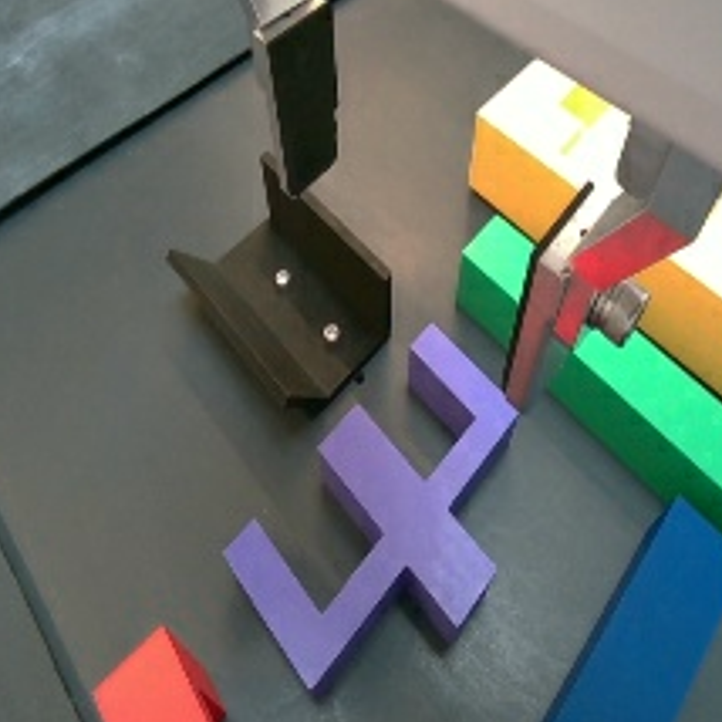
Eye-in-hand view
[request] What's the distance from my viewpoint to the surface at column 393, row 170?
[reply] About 42.5 centimetres.
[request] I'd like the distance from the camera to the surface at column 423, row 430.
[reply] It's 32.3 centimetres away.
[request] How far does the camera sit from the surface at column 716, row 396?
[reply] About 32.8 centimetres.
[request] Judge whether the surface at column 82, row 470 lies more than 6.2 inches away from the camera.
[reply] Yes.
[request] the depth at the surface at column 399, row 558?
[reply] I'd estimate 25.8 centimetres.
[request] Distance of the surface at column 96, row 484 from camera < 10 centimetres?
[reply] No.
